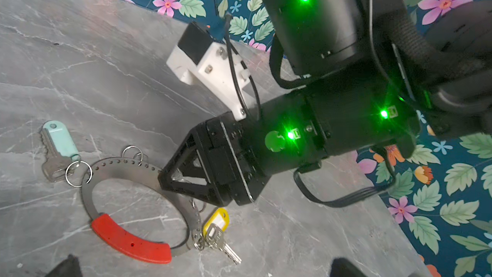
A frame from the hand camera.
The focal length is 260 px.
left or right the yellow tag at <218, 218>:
right
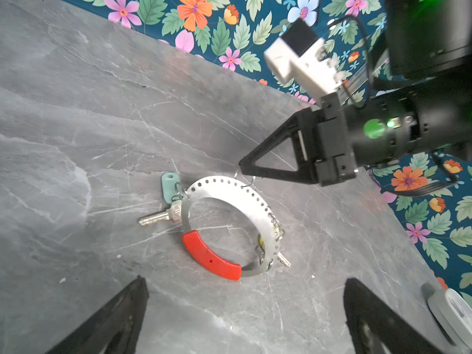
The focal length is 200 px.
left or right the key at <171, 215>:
left
